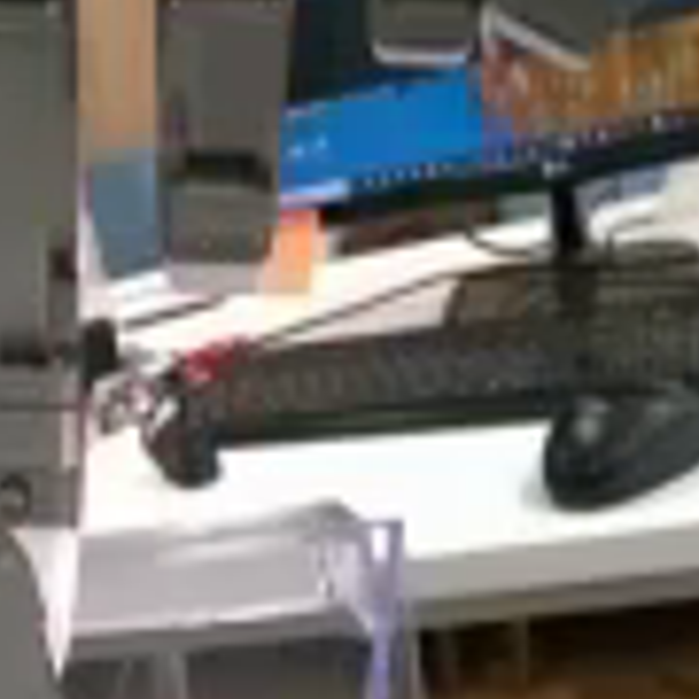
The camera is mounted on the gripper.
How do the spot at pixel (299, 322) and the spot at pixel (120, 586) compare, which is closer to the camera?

spot at pixel (120, 586)

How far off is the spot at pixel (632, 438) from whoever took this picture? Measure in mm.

563

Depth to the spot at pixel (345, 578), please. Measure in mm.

232

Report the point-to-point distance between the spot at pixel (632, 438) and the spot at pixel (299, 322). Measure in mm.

502

